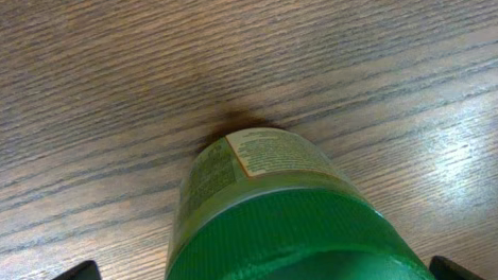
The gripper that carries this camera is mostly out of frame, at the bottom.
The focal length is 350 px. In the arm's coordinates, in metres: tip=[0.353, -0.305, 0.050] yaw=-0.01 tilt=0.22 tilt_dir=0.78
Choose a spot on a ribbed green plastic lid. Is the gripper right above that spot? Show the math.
Ribbed green plastic lid: at (299, 274)
Where the gripper would land: (244, 194)
Gap right in the image ≈ 0.003 m
Gap up in the image ≈ 0.021 m, ignoring height (the point only appears below the landing spot because of the viewpoint)
Image right, in the arm's axes = (cos(yaw), sin(yaw)) = (cos(-0.01), sin(-0.01)) = (1.000, -0.010)
Image up, in the arm's axes = (-sin(yaw), cos(yaw)) = (0.010, 1.000)
Move = gap right · image right + gap up · image up = 0.003 · (1.000, -0.010) + 0.021 · (0.010, 1.000) = (0.003, 0.021) m
Goal = tip + move = (0.353, -0.305) + (0.003, 0.021) = (0.356, -0.284) m
Distance to move = √(0.003² + 0.021²) = 0.021 m
Lined up (within 0.02 m)? 0.021 ≥ 0.02, so no
